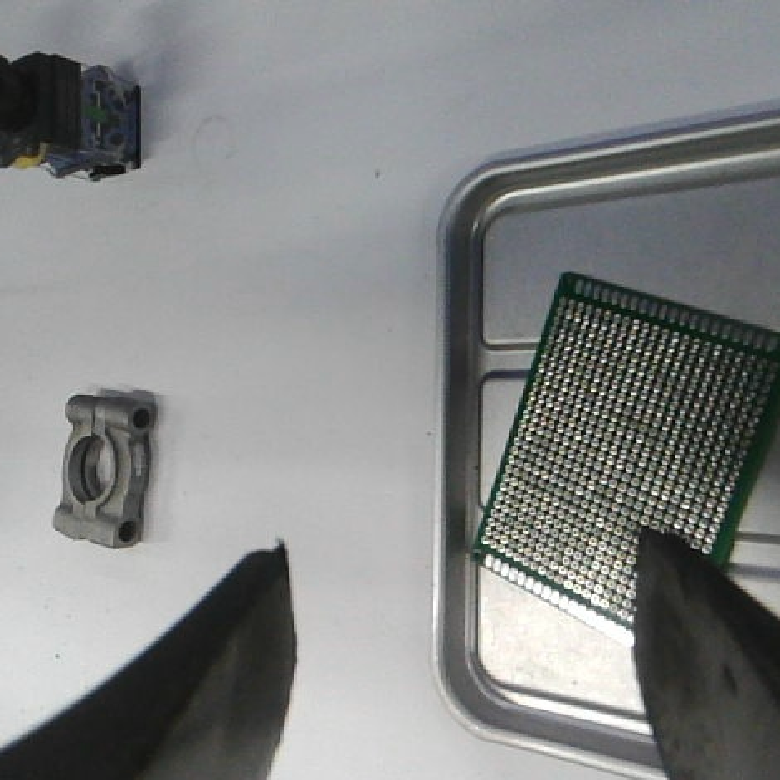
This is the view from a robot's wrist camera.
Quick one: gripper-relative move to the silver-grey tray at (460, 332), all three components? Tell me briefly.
0.0 centimetres left, 0.4 centimetres up and 11.6 centimetres forward, gripper frame.
